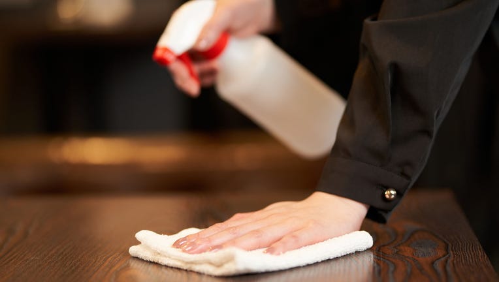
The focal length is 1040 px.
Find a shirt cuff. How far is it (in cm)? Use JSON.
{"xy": [364, 185], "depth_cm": 95.6}
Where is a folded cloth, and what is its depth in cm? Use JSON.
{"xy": [242, 257], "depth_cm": 81.9}
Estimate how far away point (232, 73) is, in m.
1.207
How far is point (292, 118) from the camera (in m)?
1.258
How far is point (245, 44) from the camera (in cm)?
121.5
